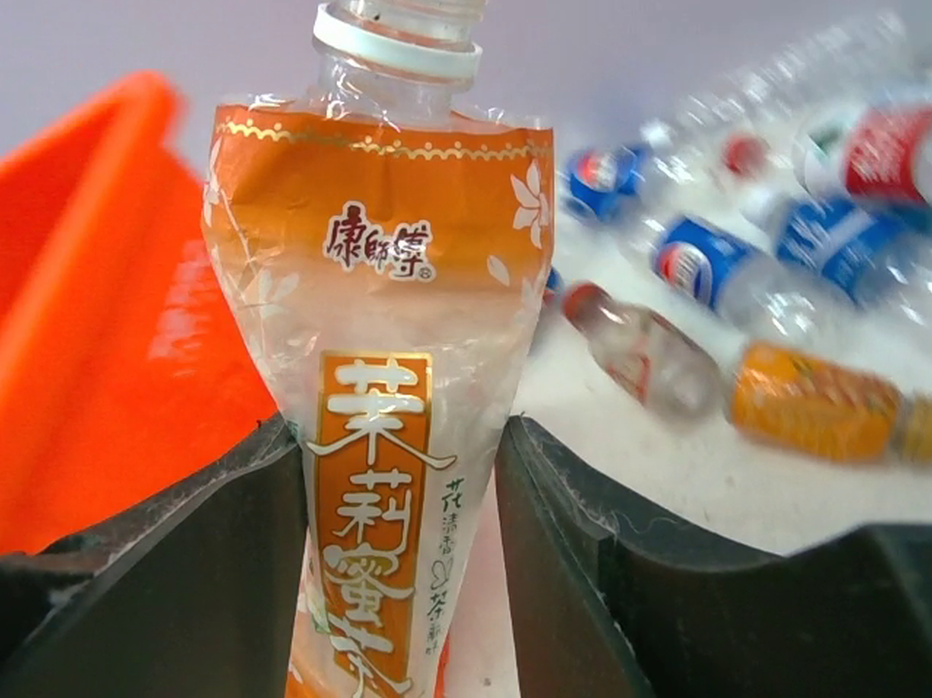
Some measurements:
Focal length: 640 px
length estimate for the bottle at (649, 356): 15 cm
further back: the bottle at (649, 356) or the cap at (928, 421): The bottle
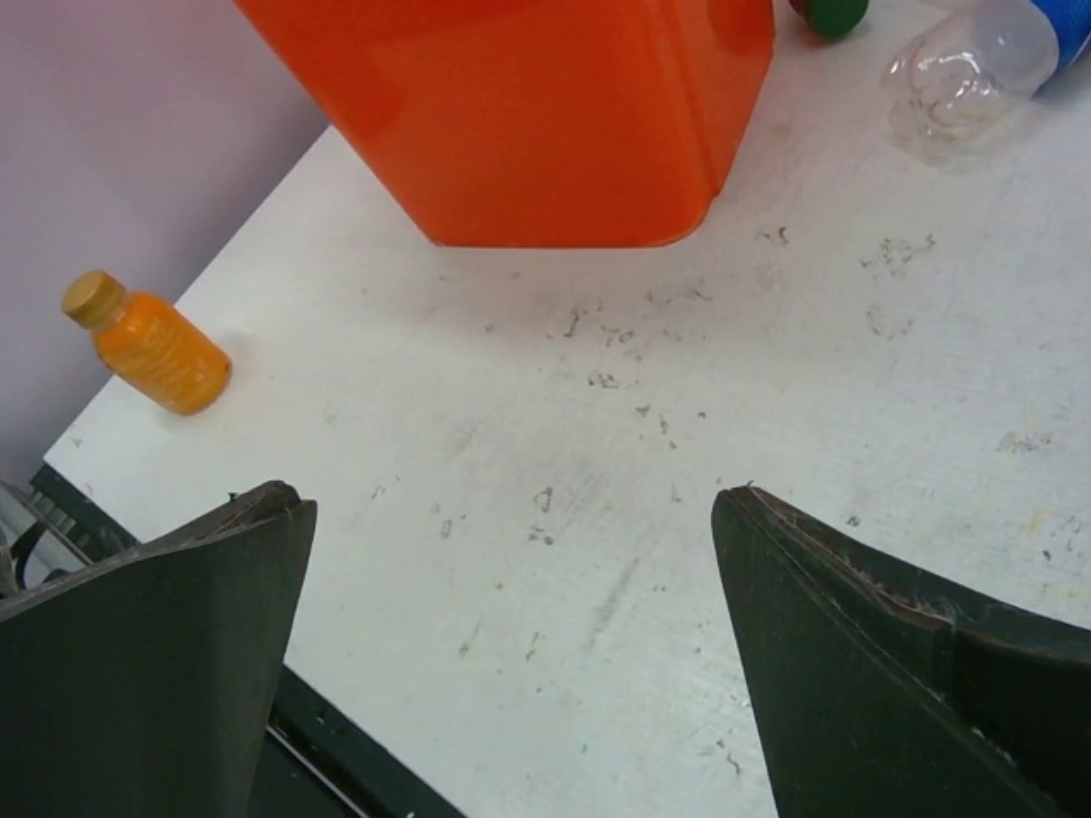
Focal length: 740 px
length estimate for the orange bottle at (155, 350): 12 cm
